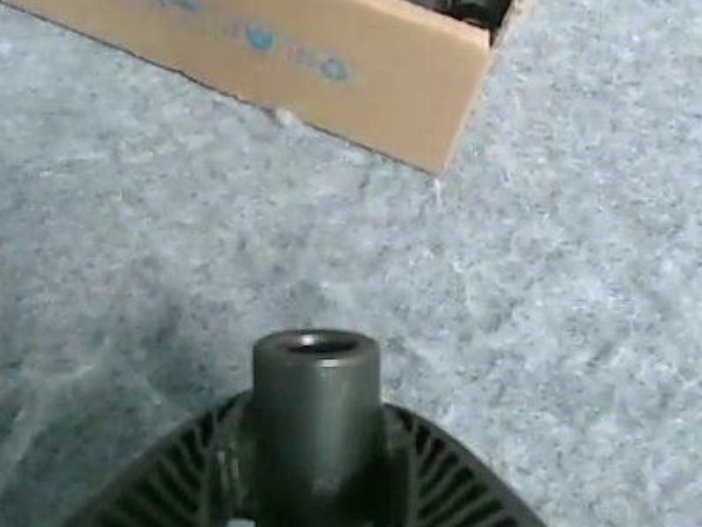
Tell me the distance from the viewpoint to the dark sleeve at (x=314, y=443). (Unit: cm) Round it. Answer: about 11 cm
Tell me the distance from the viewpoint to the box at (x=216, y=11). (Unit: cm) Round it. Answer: about 22 cm
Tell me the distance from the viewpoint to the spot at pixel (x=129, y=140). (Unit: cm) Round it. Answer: about 23 cm
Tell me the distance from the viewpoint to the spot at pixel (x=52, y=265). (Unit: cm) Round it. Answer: about 20 cm
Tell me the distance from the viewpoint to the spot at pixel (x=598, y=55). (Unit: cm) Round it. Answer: about 28 cm
